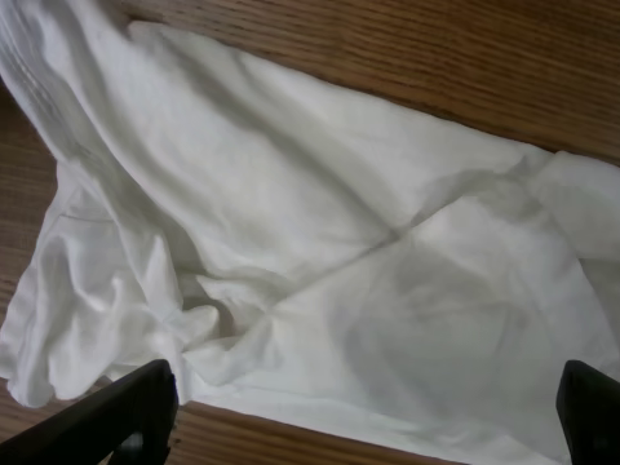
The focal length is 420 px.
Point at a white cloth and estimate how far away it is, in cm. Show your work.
Position in the image: (364, 262)
Opposite edges: (348, 436), (391, 104)
Apparent size = √((391 − 348)² + (436 − 104)²) = 335 px
True size ≈ 16.1 cm
Depth = focal length × true size ÷ apparent size = 420 × 16.1 ÷ 335 = 20.2 cm
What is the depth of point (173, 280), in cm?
18.6
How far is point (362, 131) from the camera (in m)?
0.176
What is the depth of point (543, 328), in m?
0.191
